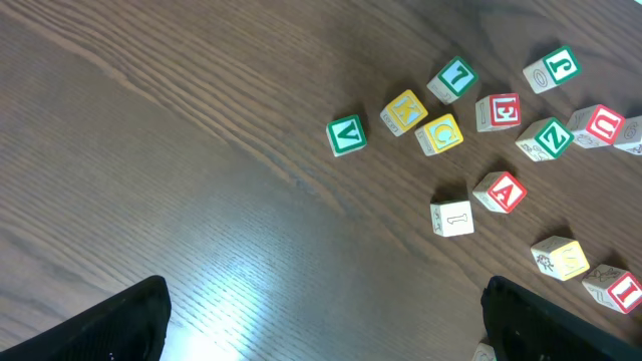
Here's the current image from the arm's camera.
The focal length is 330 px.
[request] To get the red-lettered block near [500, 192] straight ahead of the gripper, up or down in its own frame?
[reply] down
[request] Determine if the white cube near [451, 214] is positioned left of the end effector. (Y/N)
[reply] N
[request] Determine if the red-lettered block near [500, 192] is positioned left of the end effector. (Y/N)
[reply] N
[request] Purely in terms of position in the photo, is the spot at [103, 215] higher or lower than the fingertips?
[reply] higher
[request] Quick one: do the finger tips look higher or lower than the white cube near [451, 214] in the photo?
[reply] lower
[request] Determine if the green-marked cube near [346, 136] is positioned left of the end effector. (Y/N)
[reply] N
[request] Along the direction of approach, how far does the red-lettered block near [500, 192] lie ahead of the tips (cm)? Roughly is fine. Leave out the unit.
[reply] 20
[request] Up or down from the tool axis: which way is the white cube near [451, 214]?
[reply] down
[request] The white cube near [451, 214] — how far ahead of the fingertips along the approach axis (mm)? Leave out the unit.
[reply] 188
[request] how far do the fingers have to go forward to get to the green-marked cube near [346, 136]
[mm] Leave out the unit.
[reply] 219
